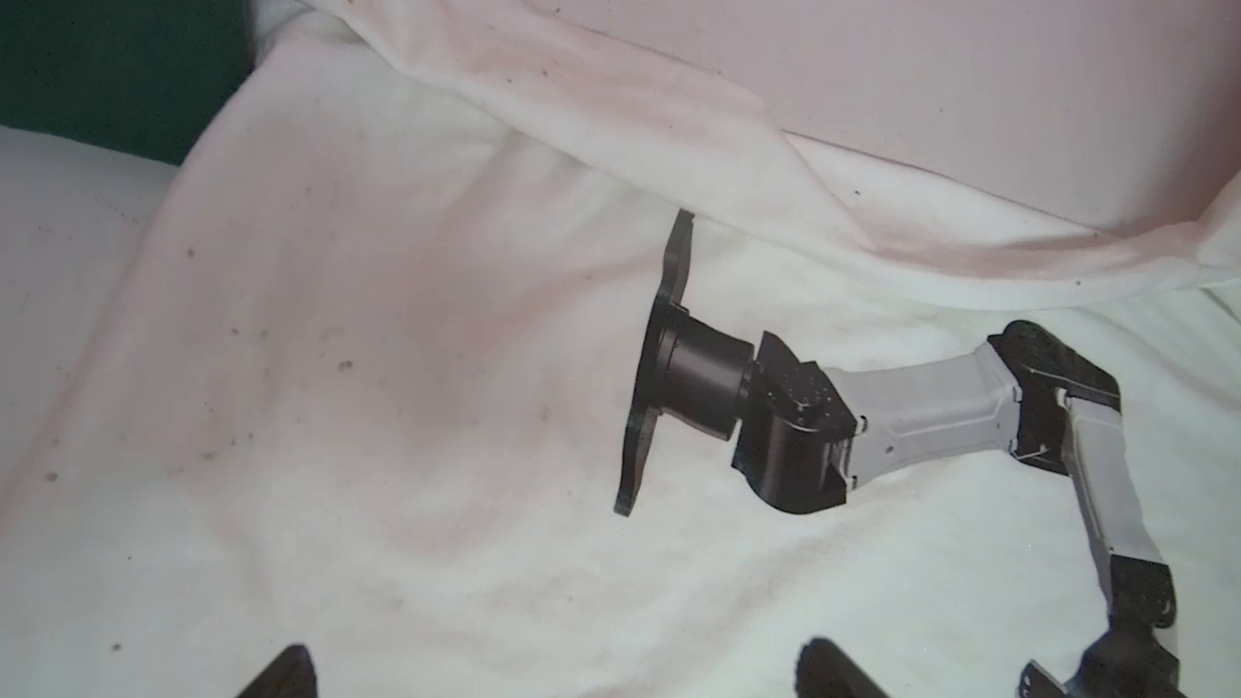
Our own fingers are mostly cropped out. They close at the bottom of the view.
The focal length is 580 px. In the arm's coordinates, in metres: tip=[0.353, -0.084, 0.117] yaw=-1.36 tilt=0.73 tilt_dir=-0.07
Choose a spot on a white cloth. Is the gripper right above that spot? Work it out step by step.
White cloth: pixel (324, 462)
Spot straight below the gripper: (468, 596)
Gap right in the picture ≈ -0.047 m
Gap up in the picture ≈ 0.040 m
Picture right, in the arm's axes = (cos(yaw), sin(yaw)) = (cos(-1.36), sin(-1.36)) = (0.209, -0.978)
Picture up, in the arm's axes = (-sin(yaw), cos(yaw)) = (0.978, 0.209)
Move = gap right * picture right + gap up * picture up = -0.047 * (0.209, -0.978) + 0.040 * (0.978, 0.209) = (0.029, 0.054) m
Target = tip + move = (0.353, -0.084) + (0.029, 0.054) = (0.382, -0.030) m
Distance to move = sqrt(0.029^2 + 0.054^2) = 0.061 m
Lined up (within 0.02 m)? 0.061 >= 0.02, so no
